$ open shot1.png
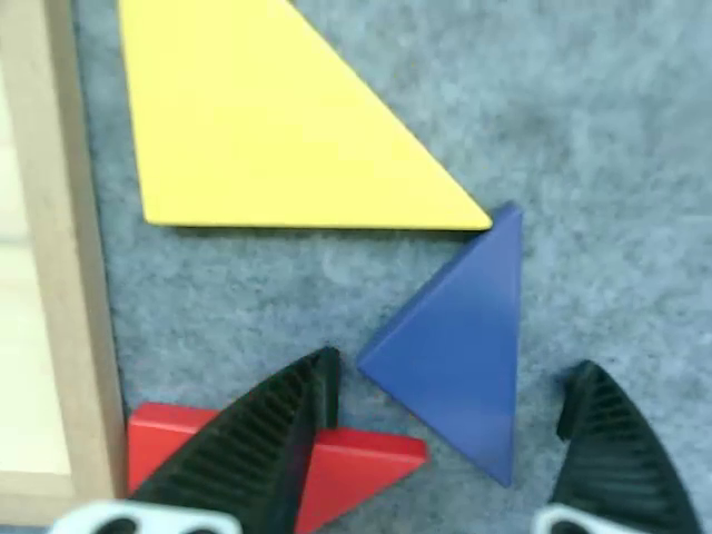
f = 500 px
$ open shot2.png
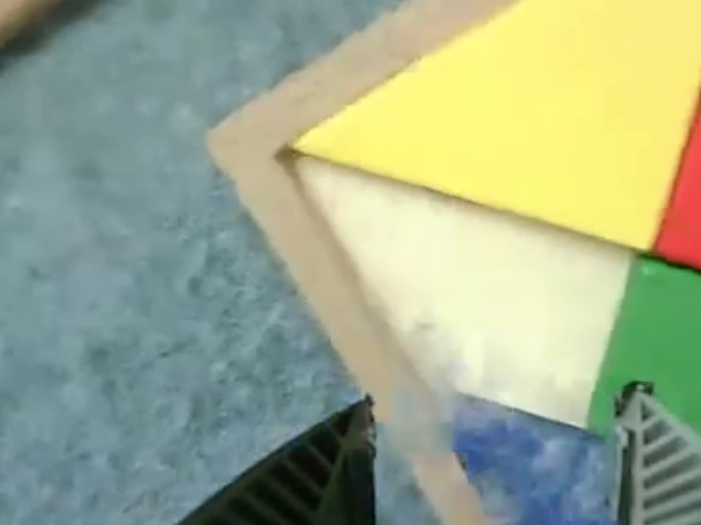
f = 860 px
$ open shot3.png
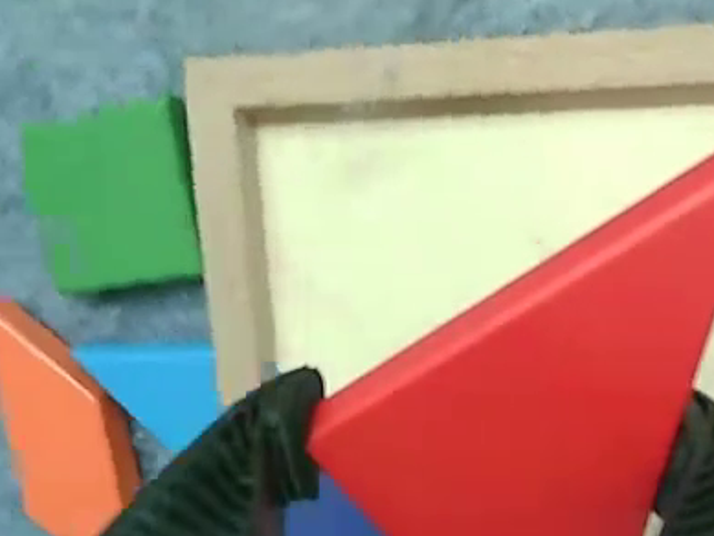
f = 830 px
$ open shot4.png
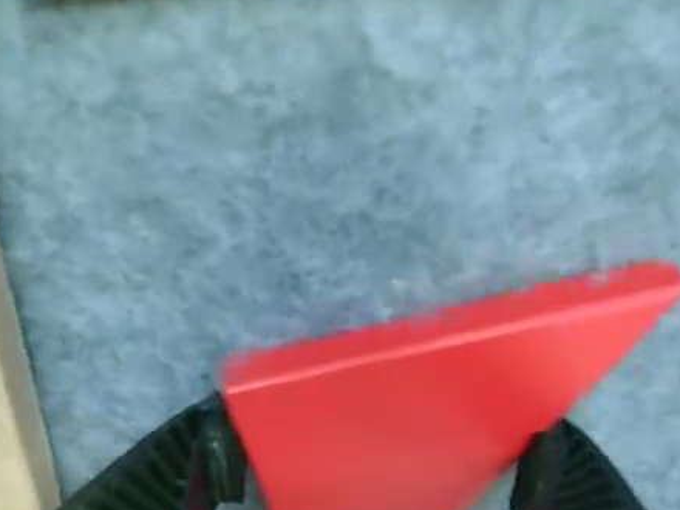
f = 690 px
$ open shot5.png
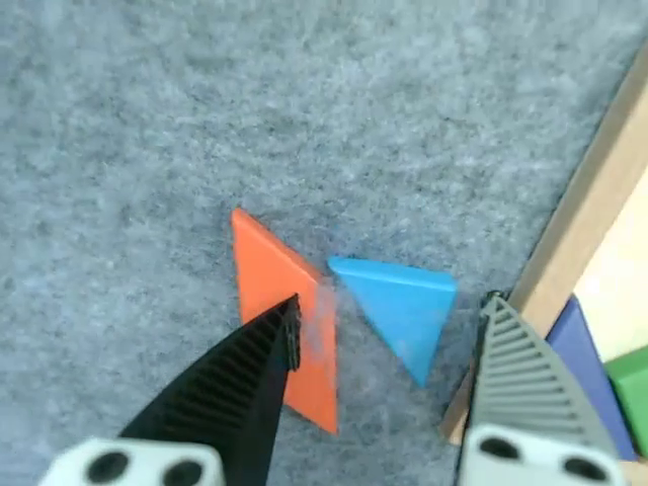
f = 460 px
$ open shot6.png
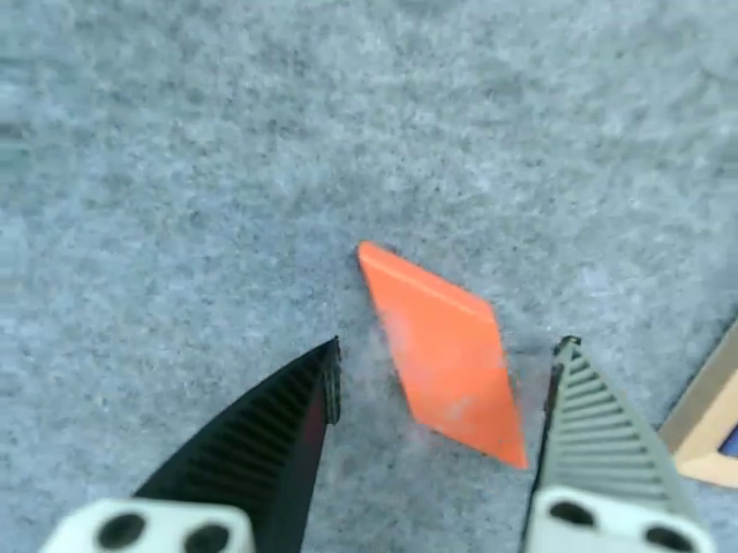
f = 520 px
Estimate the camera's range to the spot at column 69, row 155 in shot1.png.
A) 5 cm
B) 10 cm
B)

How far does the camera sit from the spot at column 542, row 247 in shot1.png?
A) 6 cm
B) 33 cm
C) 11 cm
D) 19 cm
C)

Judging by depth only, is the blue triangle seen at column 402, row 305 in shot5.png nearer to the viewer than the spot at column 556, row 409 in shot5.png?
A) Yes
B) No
B)

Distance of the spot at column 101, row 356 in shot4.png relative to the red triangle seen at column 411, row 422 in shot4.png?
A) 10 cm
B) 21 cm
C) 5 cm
C)

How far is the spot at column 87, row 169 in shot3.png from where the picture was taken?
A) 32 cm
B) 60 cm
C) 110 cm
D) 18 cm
D)

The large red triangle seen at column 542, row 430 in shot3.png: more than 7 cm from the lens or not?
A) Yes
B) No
A)

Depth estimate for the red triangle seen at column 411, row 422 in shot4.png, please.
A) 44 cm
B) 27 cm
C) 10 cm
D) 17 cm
C)

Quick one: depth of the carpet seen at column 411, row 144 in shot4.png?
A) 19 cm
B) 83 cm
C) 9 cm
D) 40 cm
C)

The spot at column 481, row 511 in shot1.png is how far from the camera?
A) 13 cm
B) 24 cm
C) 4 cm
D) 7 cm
A)

